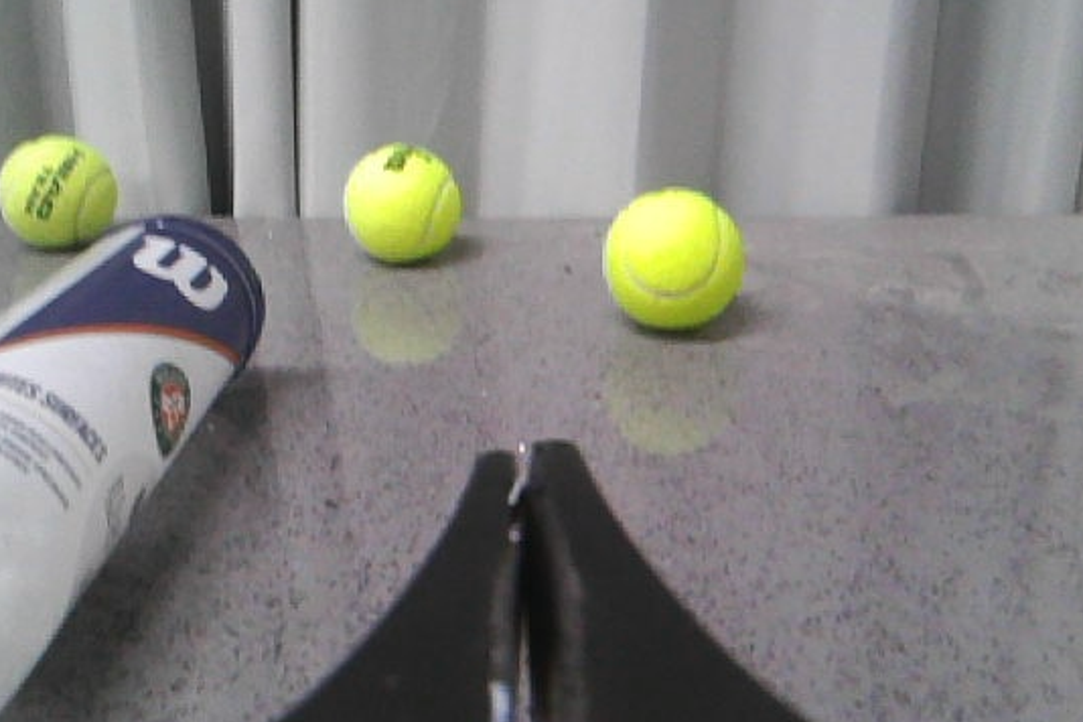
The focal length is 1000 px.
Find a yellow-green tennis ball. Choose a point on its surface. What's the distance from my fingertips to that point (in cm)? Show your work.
Where the fingertips would meet: pixel (550, 522), depth ≈ 11.7 cm
Yellow-green tennis ball: pixel (674, 246), depth ≈ 45.1 cm
Ahead = object depth - fingertip depth = 45.1 - 11.7 = 33.4 cm
Right of the fingertips ≈ 6.5 cm
Down from the fingertips ≈ -3.3 cm
Total distance = √(ahead² + right² + down²) = √(33.4² + 6.5² + (-3.3)²) = 34.2 cm
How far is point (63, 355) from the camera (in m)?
0.29
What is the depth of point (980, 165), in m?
0.69
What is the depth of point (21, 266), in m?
0.58
